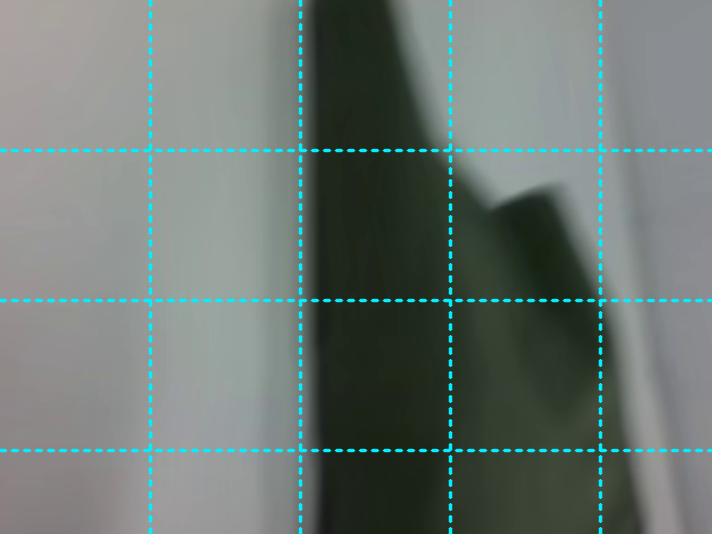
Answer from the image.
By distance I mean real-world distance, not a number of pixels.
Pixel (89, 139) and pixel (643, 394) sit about 61cm from each other.
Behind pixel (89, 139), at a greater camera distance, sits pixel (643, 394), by 52cm.
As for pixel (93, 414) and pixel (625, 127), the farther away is pixel (625, 127).
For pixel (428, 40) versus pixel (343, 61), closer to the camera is pixel (343, 61).
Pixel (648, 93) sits 106cm from the camera.
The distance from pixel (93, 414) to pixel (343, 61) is 18cm.
